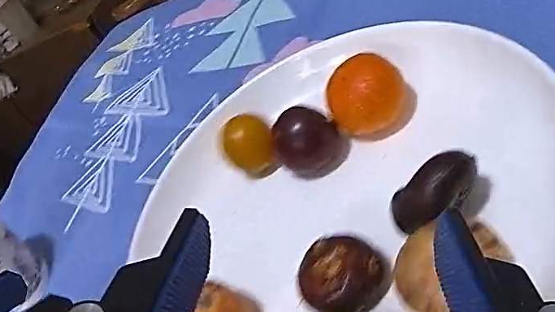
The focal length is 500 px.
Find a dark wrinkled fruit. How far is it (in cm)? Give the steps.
Pixel: (435, 189)
Edge pixels: (398, 228), (471, 155)
Span in pixels = sqrt((471 - 398)^2 + (228 - 155)^2) = 103 px
Physical span: about 4.6 cm
Distance from the camera = focal length * physical span / span in pixels = 500 * 4.6 / 103 = 22.3 cm
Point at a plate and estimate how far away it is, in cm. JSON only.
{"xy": [525, 124], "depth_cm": 23.9}
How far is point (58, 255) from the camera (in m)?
0.371
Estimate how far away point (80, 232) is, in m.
0.379
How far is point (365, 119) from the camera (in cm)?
28.1
